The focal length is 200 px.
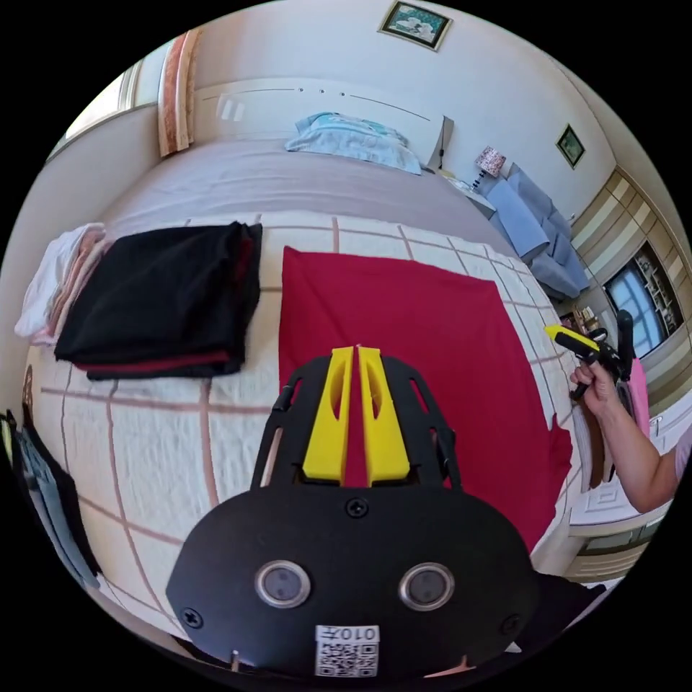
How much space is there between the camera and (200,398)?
206 millimetres

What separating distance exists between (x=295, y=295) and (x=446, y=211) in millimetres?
784

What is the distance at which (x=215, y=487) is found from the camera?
0.173 meters

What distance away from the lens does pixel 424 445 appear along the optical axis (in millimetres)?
68

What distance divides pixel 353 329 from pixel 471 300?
310mm

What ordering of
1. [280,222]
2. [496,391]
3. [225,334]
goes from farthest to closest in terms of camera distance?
[280,222] → [496,391] → [225,334]

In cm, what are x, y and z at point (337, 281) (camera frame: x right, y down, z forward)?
(-1.7, -12.4, 33.7)

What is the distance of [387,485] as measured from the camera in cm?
6.0

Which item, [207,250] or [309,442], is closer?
[309,442]

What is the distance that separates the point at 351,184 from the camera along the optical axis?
57.4cm

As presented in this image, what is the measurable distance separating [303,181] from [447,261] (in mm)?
535

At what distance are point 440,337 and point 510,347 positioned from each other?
0.710 feet

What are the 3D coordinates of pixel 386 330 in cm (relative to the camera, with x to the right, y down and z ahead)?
(6.2, -3.6, 31.5)

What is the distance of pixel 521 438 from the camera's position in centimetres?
28.4

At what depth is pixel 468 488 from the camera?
0.227 meters

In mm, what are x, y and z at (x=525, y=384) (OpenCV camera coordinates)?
(393, 69, 341)

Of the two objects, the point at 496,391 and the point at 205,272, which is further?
the point at 496,391

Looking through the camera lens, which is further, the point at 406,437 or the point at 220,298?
the point at 220,298

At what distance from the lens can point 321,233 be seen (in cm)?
39.2

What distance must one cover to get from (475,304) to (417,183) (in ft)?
2.704

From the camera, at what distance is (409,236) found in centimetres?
46.9

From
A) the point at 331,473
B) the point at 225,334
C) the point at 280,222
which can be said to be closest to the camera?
the point at 331,473
